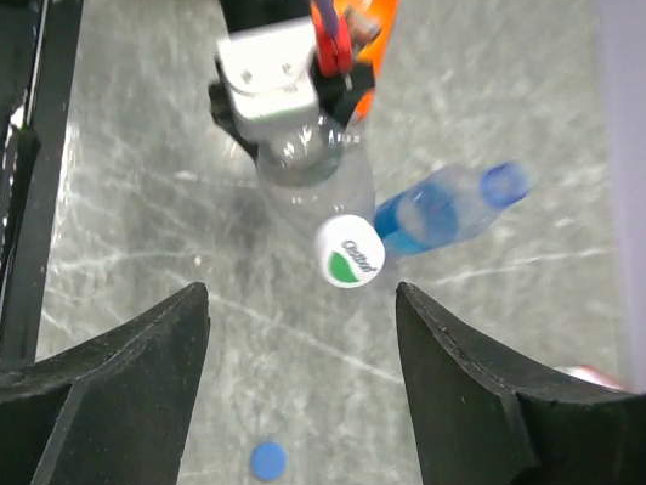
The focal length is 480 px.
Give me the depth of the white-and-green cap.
20.3 cm
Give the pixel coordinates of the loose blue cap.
(268, 461)
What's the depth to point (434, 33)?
62.2 cm
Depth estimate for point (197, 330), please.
13.5 cm
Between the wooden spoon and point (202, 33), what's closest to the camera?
wooden spoon not found
